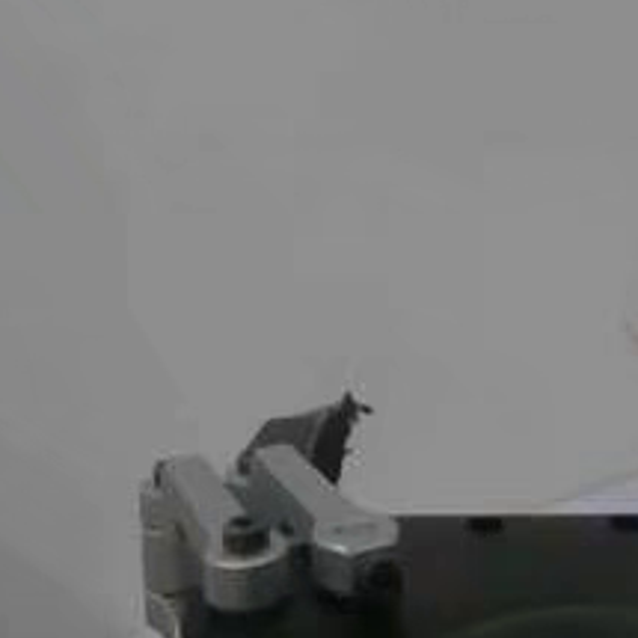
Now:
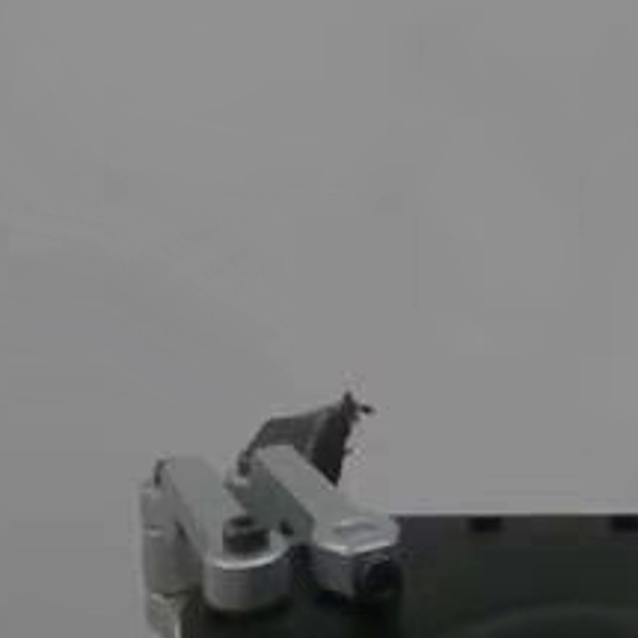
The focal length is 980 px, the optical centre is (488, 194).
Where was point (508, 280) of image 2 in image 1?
[374, 192]
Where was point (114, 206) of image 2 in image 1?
[16, 19]
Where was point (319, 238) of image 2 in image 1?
[208, 105]
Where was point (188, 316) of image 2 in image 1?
[62, 143]
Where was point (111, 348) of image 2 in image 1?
out of view
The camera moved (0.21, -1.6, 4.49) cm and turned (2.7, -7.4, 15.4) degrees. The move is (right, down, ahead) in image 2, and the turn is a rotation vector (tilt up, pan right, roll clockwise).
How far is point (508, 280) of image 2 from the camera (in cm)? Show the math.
Match in image 1: (374, 192)
Lens distortion: small
With the camera's turn undone = (374, 192) rotated by (-2.7, 7.4, -15.4) degrees = (509, 251)
Parallax in y = 251 − 280 = -29 px
Pixels from centre = 251 − 194 = 57 px
Depth = (focal length × move down − pixels from centre × move ahead) / parallax = (980 × (-1.6) − 57 × 4.49) / (-29) = (-1568 − 255.93) / (-29) = -1823.93 / (-29) = 62.9 cm
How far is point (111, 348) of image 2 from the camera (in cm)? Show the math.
Match in image 1: out of view, so can't triangulate
Depth ≈ 63.5 cm
